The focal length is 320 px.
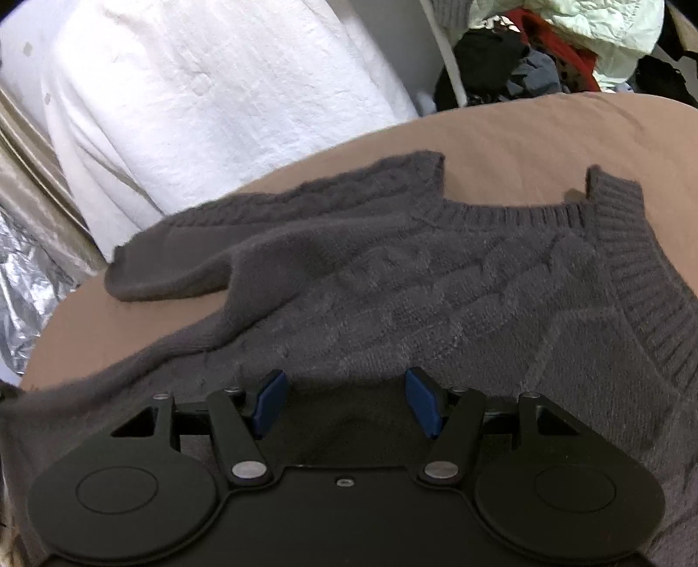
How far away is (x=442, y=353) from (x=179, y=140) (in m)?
0.593

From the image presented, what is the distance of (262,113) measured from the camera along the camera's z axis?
480 millimetres

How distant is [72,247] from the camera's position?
0.885 m

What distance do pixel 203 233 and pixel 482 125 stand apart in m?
0.312

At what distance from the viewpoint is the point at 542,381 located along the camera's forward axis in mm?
121

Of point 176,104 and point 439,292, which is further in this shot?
point 176,104

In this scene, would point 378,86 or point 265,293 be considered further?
point 378,86

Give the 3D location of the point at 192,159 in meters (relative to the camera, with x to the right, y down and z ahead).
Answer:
(-0.282, -0.273, 0.519)

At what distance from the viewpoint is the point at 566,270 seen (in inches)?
5.43

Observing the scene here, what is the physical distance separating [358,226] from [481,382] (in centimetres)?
12.3

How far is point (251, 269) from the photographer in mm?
212

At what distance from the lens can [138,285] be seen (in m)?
0.325

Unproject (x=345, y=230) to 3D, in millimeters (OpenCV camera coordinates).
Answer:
(3, -48, 204)

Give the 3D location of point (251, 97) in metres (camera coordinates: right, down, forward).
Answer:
(-0.157, -0.359, 0.461)

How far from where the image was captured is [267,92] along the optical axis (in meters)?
0.456

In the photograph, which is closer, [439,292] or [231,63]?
[439,292]

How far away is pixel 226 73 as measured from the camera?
427 mm

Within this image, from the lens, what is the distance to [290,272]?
0.693 feet

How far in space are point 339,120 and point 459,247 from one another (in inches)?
16.96

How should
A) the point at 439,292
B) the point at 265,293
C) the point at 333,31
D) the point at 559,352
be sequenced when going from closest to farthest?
the point at 559,352 → the point at 439,292 → the point at 265,293 → the point at 333,31

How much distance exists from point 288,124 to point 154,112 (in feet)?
0.876

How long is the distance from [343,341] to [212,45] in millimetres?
562

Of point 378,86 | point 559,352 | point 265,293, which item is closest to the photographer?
point 559,352
